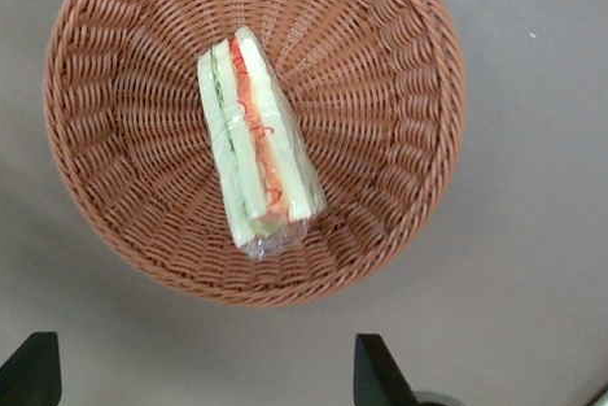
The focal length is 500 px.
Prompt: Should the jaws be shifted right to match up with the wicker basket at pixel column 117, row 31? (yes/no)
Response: no

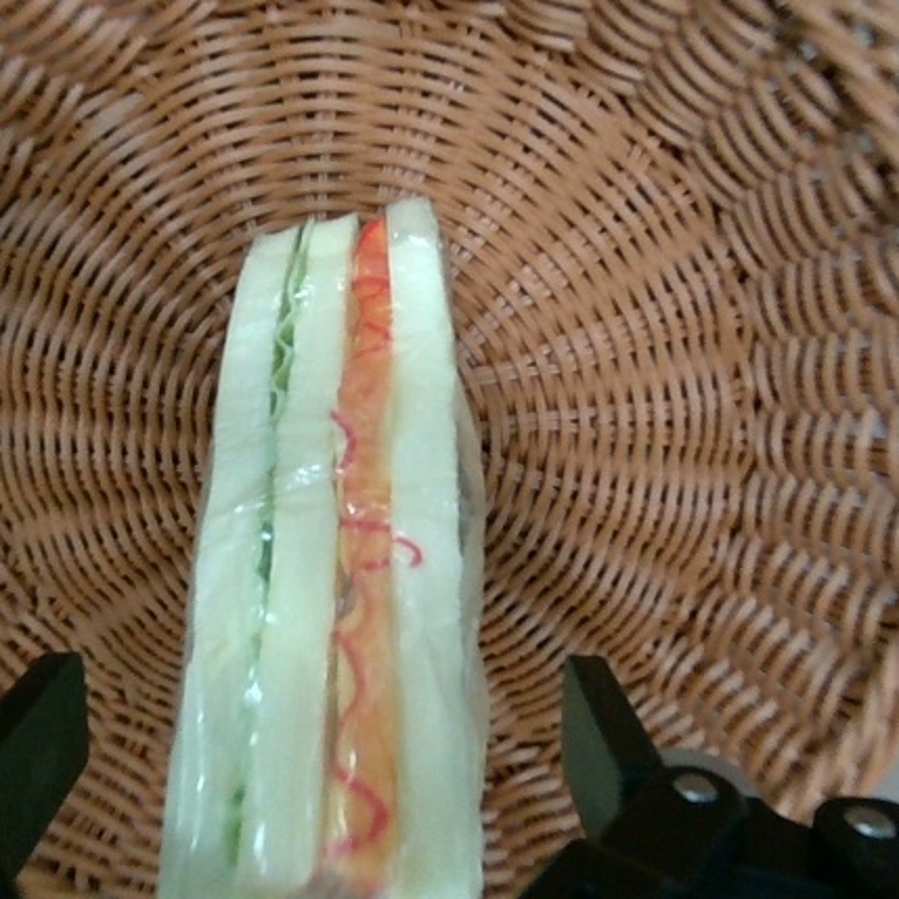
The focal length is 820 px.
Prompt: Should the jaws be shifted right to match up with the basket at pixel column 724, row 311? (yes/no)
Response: yes

